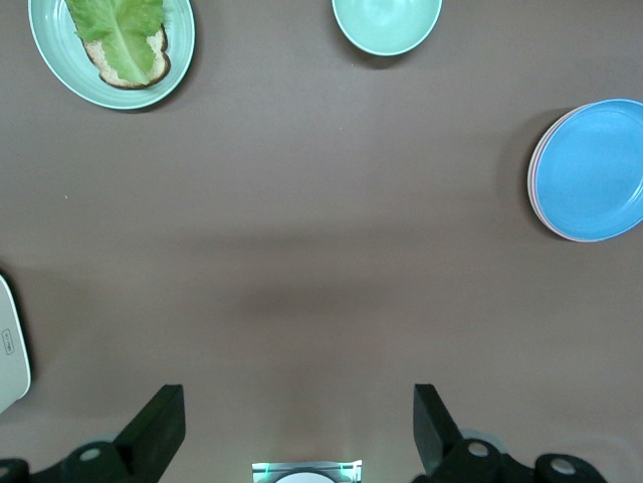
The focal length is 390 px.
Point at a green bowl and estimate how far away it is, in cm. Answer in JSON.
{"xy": [385, 27], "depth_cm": 50.5}
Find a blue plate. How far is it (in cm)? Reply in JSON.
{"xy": [588, 171], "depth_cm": 57.2}
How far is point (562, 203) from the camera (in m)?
0.58
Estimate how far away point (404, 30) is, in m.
0.50
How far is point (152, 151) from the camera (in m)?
0.55
